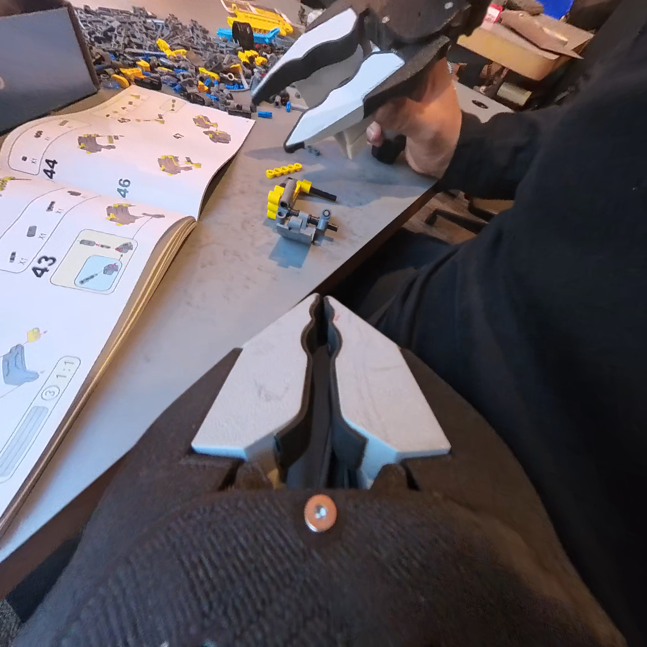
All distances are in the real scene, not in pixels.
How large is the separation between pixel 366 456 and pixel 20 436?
13.3cm

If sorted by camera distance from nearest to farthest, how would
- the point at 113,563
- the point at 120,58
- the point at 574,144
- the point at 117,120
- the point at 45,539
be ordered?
the point at 113,563 < the point at 45,539 < the point at 574,144 < the point at 117,120 < the point at 120,58

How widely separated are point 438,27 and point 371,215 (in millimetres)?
129

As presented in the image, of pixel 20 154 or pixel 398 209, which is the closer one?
pixel 20 154

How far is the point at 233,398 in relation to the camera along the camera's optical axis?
77mm

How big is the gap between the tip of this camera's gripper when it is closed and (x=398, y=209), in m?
0.166

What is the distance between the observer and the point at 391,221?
25.2 cm

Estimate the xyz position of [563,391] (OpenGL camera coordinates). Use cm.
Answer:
(10.3, -2.9, -11.6)

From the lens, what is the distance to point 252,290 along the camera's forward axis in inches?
6.94

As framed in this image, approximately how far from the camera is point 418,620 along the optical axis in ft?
0.127

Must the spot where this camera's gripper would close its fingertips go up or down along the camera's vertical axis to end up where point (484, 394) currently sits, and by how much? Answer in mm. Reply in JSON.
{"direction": "down", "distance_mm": 52}

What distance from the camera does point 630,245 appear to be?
10.6cm

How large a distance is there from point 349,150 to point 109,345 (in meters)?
0.234

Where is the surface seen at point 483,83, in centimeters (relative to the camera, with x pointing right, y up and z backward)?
(35.7, 53.8, -60.8)

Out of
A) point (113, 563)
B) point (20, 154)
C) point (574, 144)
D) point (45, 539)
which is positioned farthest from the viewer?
point (20, 154)

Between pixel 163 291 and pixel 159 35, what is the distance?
0.407 metres

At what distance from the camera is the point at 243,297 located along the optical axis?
0.564 ft

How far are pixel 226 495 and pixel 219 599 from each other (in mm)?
15

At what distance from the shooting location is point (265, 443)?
0.066m

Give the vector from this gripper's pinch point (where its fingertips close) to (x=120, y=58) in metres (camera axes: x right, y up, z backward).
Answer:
(-0.221, 0.273, -0.143)

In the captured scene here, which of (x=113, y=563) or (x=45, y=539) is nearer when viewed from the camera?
(x=113, y=563)

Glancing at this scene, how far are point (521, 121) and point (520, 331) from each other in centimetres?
24.3

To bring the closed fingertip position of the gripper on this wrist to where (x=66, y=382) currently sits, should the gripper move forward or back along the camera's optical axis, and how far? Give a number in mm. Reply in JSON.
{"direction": "back", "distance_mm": 36}

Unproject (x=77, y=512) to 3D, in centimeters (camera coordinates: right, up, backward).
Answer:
(-9.8, -7.5, -10.8)

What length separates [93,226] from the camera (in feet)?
0.485

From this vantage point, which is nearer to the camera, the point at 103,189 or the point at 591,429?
the point at 591,429

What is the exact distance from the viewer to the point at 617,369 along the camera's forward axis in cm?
10.1
